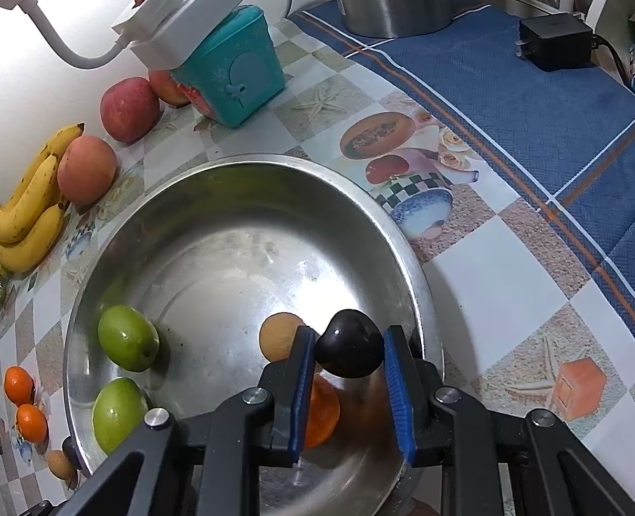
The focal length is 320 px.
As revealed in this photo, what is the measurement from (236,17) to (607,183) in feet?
0.94

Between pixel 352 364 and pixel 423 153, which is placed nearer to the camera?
pixel 352 364

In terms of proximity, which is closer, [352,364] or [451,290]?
[352,364]

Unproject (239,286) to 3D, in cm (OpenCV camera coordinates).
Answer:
(-4.6, 1.7, 18.6)

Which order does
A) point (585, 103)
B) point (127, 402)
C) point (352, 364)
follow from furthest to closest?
1. point (585, 103)
2. point (127, 402)
3. point (352, 364)

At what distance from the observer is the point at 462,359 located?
5.26 inches

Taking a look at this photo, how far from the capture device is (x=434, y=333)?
0.369 ft

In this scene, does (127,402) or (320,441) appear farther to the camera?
(127,402)

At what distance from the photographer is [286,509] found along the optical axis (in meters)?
0.12

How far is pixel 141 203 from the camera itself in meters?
0.20

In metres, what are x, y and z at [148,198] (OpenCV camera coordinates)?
(-0.117, -0.040, 0.197)

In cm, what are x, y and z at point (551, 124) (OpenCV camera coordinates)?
(16.4, -9.5, 16.9)

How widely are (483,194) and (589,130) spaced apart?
11.7 cm

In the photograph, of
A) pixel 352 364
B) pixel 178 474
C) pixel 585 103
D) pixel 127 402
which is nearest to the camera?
pixel 178 474

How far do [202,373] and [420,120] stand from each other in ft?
0.70

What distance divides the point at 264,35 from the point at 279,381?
0.809 ft

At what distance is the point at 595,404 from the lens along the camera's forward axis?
0.10 m

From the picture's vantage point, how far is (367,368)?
0.385ft

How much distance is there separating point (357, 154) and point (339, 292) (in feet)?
0.31

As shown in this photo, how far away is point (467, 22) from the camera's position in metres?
0.25

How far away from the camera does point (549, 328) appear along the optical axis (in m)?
0.12

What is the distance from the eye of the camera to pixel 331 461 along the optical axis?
0.430 ft

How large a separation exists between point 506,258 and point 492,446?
0.12 metres
